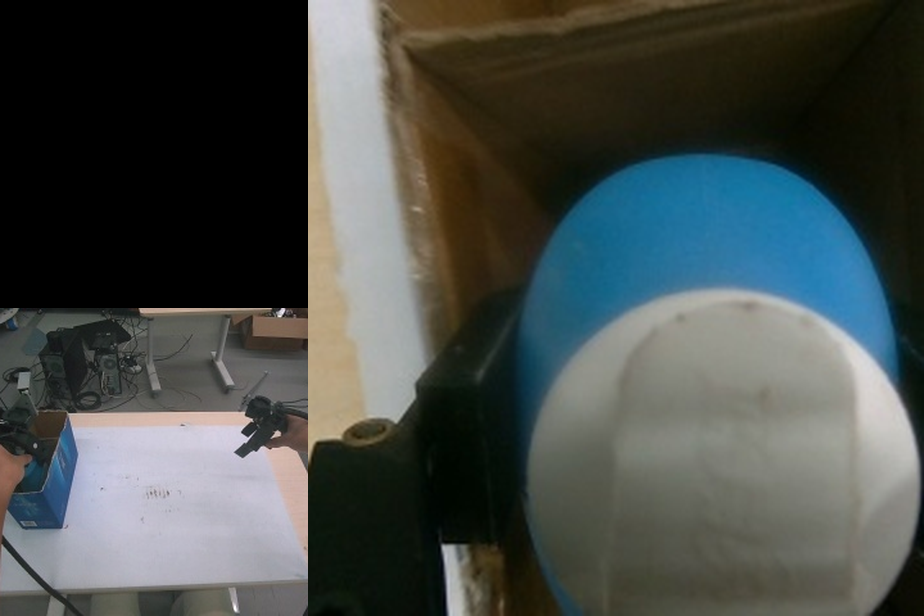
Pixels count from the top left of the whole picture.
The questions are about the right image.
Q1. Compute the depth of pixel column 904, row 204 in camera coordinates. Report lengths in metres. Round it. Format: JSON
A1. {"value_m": 0.11}

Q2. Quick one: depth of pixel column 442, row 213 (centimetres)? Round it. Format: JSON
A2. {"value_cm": 10}

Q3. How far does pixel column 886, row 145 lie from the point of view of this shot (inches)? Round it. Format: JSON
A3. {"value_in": 5}

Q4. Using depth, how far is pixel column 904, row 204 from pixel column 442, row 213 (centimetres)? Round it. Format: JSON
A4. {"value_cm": 9}

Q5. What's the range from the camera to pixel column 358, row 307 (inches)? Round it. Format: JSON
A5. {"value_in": 11}

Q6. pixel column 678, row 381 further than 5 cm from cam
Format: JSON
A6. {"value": true}

